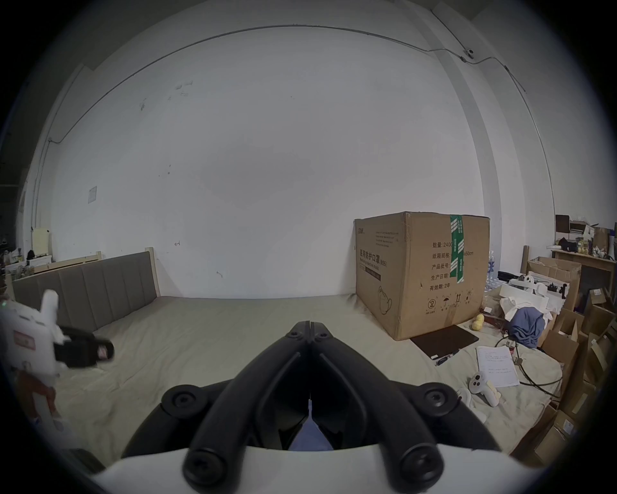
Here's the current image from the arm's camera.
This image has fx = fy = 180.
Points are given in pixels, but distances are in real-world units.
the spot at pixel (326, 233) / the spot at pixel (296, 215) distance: 22.7 cm.
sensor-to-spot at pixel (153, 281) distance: 106.7 cm.
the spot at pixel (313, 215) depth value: 116.0 cm.
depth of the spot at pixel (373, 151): 113.5 cm.
